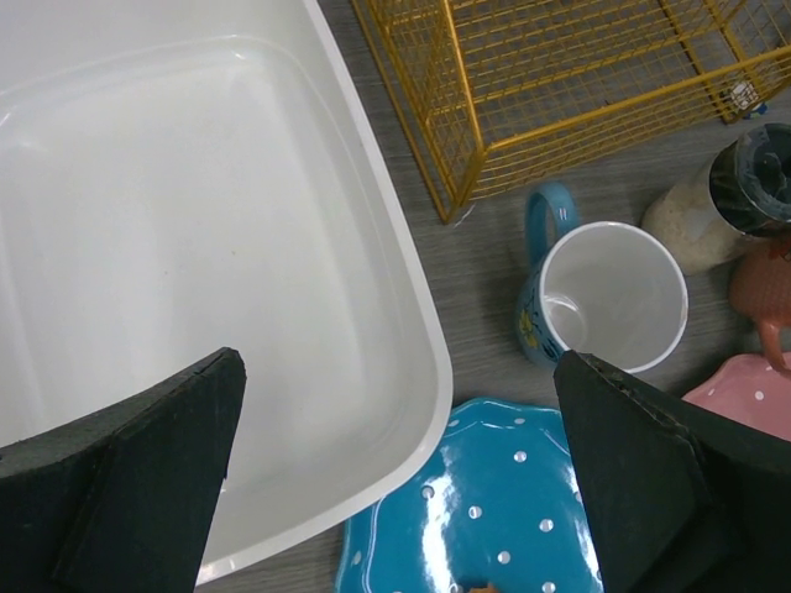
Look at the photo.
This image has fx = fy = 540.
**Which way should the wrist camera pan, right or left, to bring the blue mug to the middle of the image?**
Right.

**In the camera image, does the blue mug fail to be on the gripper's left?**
Yes.

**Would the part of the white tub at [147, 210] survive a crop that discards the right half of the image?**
Yes.

